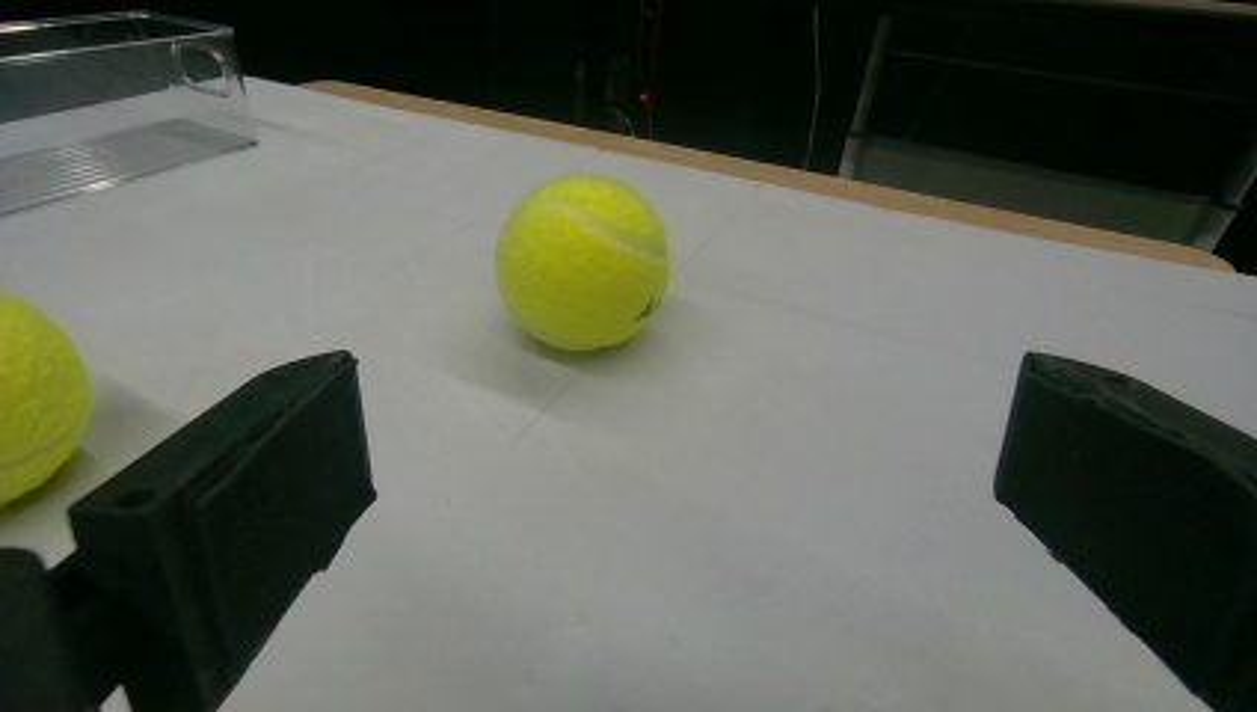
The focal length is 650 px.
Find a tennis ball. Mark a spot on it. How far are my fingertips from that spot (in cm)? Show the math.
Where the fingertips would meet: pixel (678, 393), depth ≈ 11.2 cm
Tennis ball: pixel (582, 241), depth ≈ 21.8 cm
Forward = object depth − fingertip depth = 21.8 − 11.2 = 10.6 cm
Right of the fingertips ≈ -2.4 cm
Down from the fingertips ≈ -4.5 cm
Total distance = √(forward² + right² + down²) = √(10.6² + (-2.4)² + (-4.5)²) = 11.8 cm
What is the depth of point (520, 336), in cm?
26.6
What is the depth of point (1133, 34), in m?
1.206
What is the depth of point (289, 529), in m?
0.070
